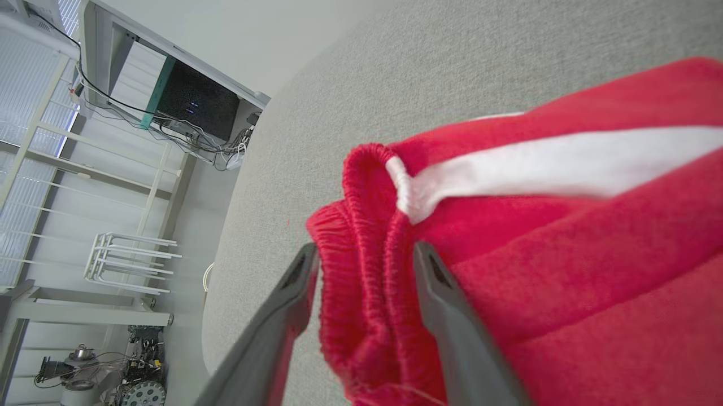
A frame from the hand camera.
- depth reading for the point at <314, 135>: 29 cm
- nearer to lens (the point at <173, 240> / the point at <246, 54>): the point at <246, 54>
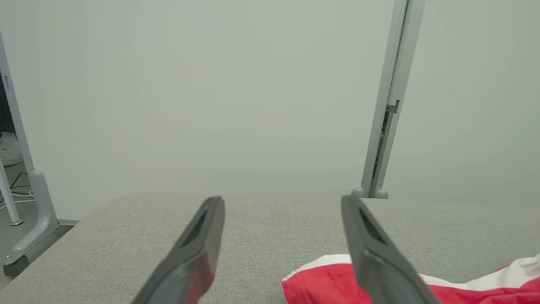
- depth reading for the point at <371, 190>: 89 cm
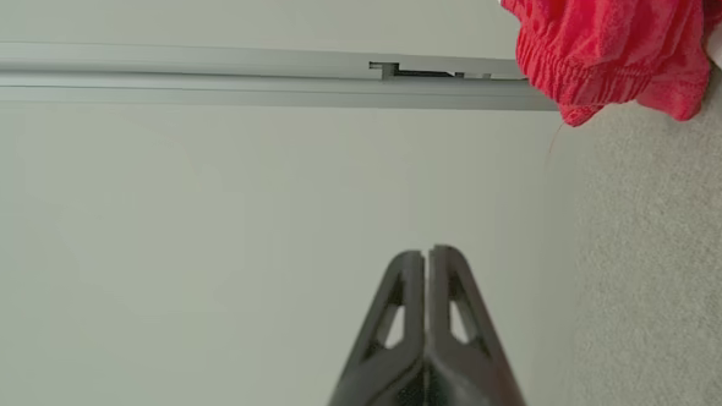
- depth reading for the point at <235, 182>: 78 cm
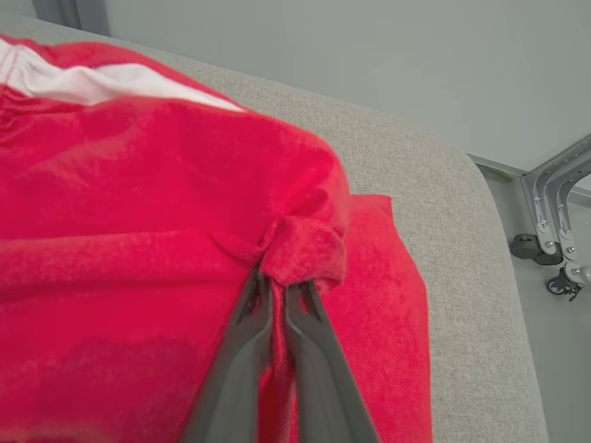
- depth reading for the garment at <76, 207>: 12 cm
